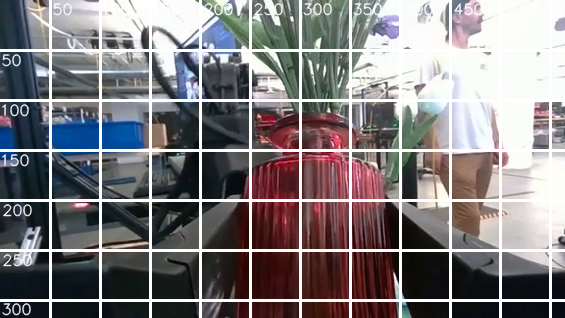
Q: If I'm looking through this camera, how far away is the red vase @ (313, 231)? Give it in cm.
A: 8.3
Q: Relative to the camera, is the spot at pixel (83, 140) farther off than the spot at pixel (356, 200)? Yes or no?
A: yes
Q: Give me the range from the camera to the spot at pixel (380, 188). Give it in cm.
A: 9.6
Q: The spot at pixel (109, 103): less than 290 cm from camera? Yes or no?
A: no
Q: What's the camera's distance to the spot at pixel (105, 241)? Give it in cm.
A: 69.7
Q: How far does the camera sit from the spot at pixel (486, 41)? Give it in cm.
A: 451.4
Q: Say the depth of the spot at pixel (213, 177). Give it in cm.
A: 24.8
